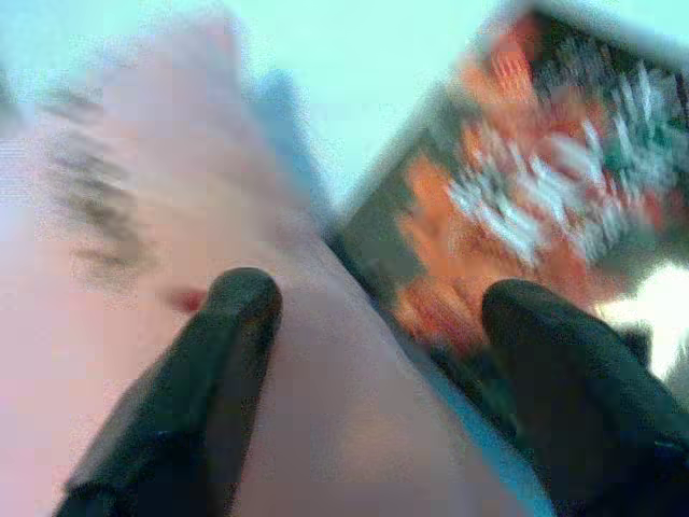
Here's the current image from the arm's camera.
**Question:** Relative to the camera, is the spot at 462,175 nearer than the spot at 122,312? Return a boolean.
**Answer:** False

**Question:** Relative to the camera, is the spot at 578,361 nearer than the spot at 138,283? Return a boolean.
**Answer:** True

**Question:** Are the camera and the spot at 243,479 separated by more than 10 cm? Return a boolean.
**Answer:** False

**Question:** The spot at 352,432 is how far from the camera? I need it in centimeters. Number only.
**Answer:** 9.6

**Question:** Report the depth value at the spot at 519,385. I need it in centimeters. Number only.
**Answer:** 9.0

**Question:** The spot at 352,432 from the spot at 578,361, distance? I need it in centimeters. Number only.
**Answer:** 5.0

